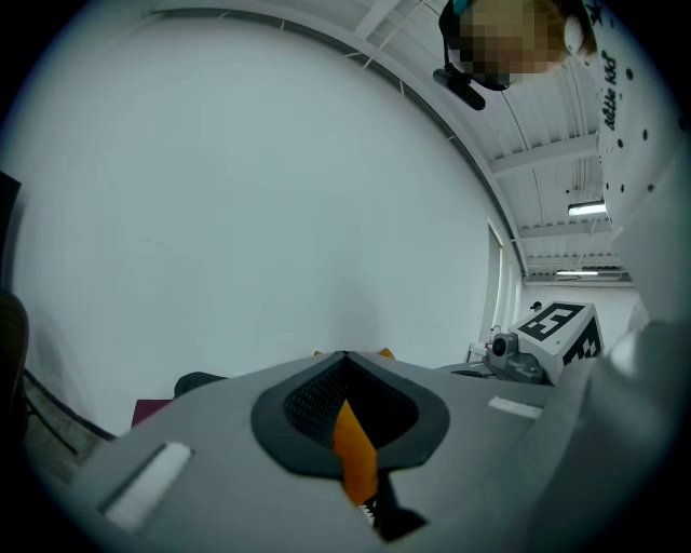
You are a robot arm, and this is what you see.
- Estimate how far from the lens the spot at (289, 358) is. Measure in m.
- 0.515 m.
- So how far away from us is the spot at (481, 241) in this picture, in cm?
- 134.0 cm.
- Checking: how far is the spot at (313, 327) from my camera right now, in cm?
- 56.1 cm.
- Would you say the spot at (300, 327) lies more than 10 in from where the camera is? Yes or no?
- Yes.
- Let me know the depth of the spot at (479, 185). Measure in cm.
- 147.5 cm.
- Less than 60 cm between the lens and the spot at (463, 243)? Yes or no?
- No.
